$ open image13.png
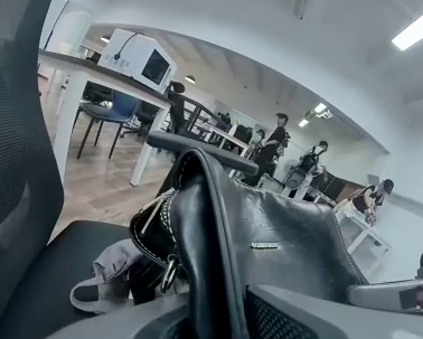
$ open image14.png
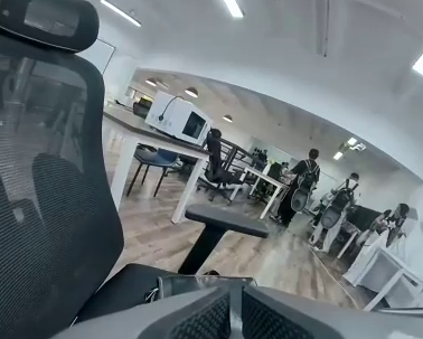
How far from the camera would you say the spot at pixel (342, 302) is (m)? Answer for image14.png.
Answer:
1.16
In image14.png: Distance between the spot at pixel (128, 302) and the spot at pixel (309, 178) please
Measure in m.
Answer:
3.49
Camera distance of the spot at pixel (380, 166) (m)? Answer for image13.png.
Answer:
2.26
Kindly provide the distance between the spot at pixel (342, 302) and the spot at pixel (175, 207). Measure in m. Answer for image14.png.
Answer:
2.25
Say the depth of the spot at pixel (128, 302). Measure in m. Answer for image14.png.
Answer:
0.31
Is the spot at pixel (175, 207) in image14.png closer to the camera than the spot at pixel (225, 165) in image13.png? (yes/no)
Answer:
No.
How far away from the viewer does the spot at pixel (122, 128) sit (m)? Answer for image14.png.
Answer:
0.83
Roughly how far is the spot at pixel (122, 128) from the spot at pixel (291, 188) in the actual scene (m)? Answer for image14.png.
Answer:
3.19
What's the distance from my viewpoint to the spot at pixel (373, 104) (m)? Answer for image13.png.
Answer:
2.16
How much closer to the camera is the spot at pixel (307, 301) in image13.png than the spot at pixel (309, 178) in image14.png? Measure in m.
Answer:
3.00
